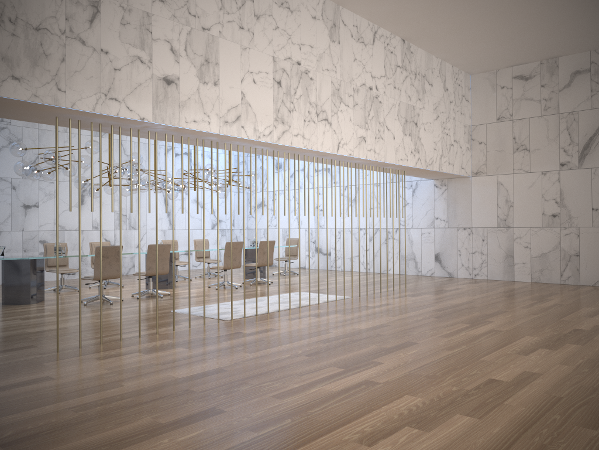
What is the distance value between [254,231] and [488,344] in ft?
41.8

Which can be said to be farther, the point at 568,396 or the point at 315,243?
the point at 315,243

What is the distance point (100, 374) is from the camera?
4554mm

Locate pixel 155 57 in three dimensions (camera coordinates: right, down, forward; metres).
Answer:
(-1.66, -1.94, 6.01)

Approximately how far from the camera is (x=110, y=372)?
461cm

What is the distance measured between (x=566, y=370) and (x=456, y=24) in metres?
7.05

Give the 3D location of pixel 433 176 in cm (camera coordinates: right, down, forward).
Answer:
(325, -117, 1263)

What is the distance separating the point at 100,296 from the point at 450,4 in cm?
715

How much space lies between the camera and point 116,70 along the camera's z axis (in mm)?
5626

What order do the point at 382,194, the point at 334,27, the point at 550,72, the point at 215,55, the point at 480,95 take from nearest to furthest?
1. the point at 215,55
2. the point at 334,27
3. the point at 550,72
4. the point at 480,95
5. the point at 382,194

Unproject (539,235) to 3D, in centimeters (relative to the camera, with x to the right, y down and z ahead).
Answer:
(542, 23, 1170)

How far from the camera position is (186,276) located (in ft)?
45.2

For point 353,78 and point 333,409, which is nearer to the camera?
point 333,409

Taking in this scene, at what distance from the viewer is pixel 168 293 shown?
32.7 feet

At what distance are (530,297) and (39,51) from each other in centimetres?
849

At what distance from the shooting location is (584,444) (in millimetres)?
3029

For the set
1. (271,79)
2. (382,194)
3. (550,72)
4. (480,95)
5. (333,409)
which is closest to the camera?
(333,409)

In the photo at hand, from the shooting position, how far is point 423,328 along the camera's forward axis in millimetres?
6534

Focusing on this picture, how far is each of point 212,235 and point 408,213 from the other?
21.2 ft

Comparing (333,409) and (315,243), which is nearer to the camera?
(333,409)

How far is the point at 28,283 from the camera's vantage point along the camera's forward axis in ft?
29.2

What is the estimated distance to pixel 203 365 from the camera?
4.82 meters

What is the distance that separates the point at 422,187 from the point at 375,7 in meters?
5.84
